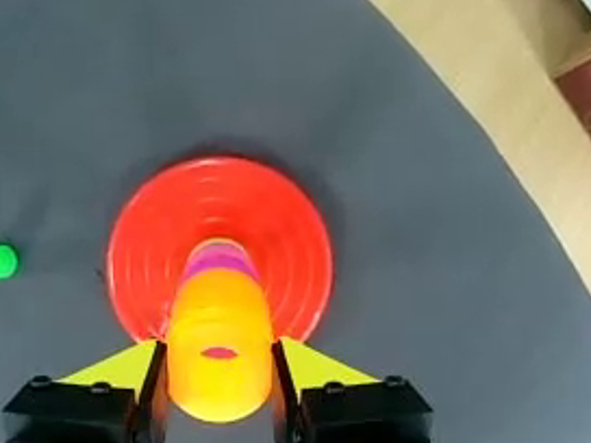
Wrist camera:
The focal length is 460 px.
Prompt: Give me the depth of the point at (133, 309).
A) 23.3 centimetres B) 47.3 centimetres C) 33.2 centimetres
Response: C) 33.2 centimetres

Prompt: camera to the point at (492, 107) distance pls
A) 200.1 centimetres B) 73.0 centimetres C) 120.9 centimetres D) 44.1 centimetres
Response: C) 120.9 centimetres

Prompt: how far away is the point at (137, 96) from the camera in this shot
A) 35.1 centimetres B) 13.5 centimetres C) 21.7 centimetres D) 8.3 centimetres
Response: A) 35.1 centimetres

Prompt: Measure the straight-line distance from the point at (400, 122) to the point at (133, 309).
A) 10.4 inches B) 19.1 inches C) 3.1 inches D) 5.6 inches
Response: A) 10.4 inches

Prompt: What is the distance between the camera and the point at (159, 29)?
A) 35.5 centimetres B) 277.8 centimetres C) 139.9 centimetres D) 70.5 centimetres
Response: A) 35.5 centimetres

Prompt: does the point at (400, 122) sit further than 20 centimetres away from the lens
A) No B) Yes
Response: B) Yes

